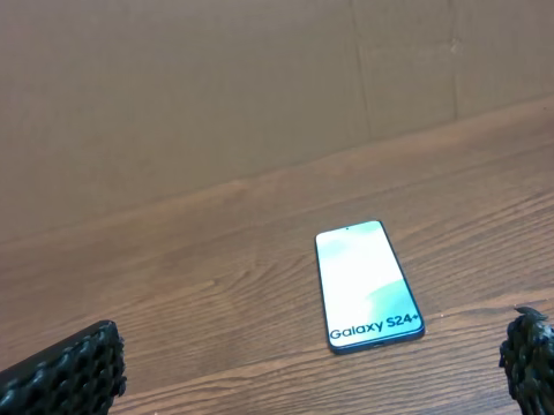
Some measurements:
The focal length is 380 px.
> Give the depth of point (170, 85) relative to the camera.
57.3 centimetres
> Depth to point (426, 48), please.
56.0 centimetres
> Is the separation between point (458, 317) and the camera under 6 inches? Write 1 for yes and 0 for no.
0
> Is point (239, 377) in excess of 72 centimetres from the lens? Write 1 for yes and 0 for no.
0
